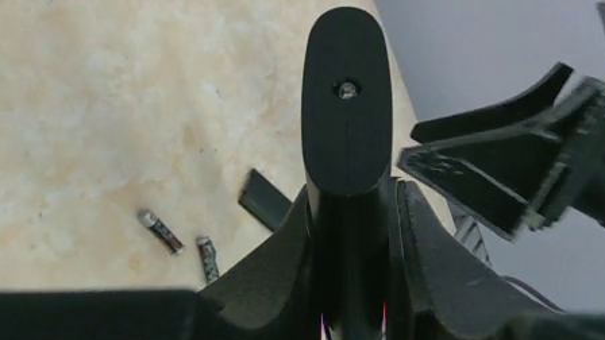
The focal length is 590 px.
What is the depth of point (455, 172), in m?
0.344
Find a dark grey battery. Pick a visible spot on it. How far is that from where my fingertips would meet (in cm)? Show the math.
Where the fingertips would meet: at (364, 194), depth ≈ 14.9 cm
Dark grey battery: at (146, 216), depth ≈ 41.1 cm
Forward = object depth - fingertip depth = 41.1 - 14.9 = 26.2 cm
Right of the fingertips ≈ -15.4 cm
Down from the fingertips ≈ 5.0 cm
Straight-line distance = √(forward² + right² + down²) = √(26.2² + (-15.4)² + 5.0²) = 30.8 cm
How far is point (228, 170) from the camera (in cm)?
50.3
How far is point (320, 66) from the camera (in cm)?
9.8
